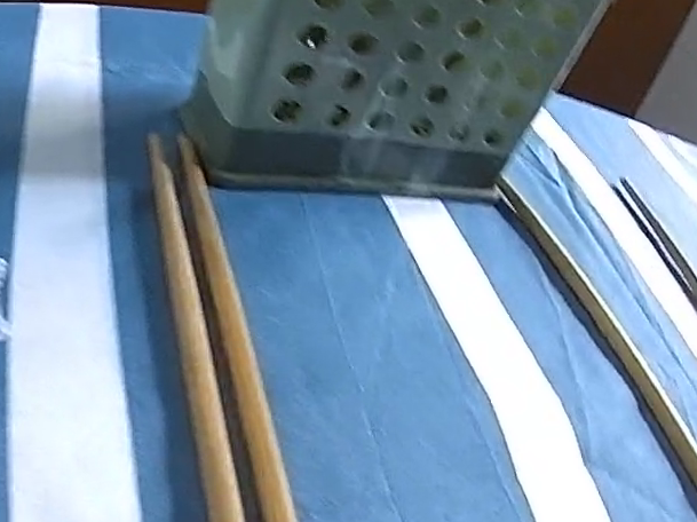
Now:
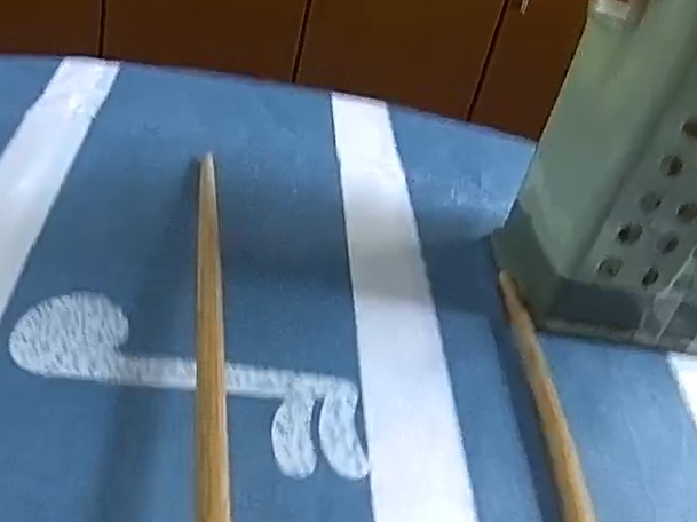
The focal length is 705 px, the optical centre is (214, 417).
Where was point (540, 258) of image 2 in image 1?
[215, 114]
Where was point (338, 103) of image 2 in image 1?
[47, 12]
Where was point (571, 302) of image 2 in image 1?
[252, 152]
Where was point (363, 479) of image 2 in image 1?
[1, 342]
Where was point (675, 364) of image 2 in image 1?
[392, 206]
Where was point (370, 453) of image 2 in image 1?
[11, 318]
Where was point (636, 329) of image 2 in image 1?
[337, 173]
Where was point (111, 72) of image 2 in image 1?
out of view
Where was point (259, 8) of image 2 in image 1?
out of view
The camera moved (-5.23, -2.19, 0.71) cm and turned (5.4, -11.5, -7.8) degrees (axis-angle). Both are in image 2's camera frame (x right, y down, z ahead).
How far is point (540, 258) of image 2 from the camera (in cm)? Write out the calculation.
Same point in image 1: (215, 114)
Lens distortion: too large to triangulate
Depth by eye: about 21.3 cm
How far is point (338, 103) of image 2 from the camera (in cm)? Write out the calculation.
Same point in image 1: (47, 12)
Lens distortion: too large to triangulate
Depth by eye: about 30.4 cm
